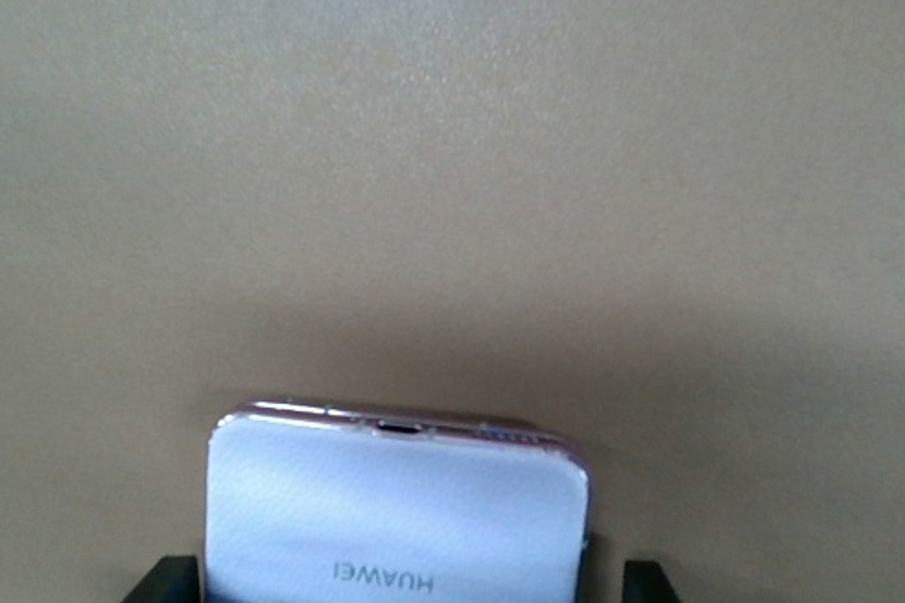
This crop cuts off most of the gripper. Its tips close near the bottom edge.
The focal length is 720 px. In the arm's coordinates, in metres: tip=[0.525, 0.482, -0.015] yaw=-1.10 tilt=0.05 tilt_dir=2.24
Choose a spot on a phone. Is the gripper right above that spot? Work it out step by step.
Phone: at (395, 550)
Where the gripper would land: (420, 577)
Gap right in the image ≈ -0.001 m
Gap up in the image ≈ 0.020 m
Image right, in the arm's axes = (cos(yaw), sin(yaw)) = (cos(-1.10), sin(-1.10)) = (0.454, -0.891)
Image up, in the arm's axes = (-sin(yaw), cos(yaw)) = (0.891, 0.454)
Move = gap right × image right + gap up × image up = -0.001 × (0.454, -0.891) + 0.020 × (0.891, 0.454) = (0.017, 0.010) m
New position = tip + move = (0.525, 0.482) + (0.017, 0.010) = (0.542, 0.492) m
Distance to move = √(0.017² + 0.010²) = 0.01972 m
Lined up (within 0.02 m)? 0.01972 < 0.02, so yes
